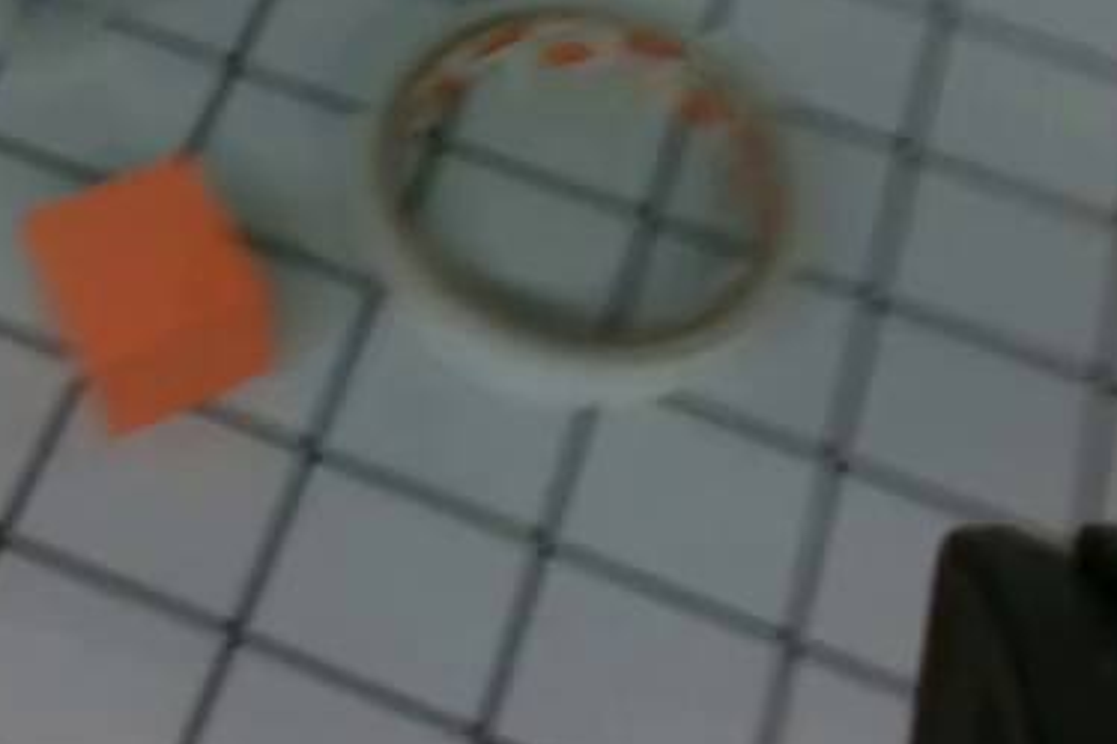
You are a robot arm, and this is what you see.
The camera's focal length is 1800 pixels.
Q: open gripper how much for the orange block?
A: I'd say 0.037 m.
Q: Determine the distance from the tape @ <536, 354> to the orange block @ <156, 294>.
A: The distance is about 0.077 m.
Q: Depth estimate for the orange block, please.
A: 0.337 m or so.
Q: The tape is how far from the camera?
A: 0.356 m or so.
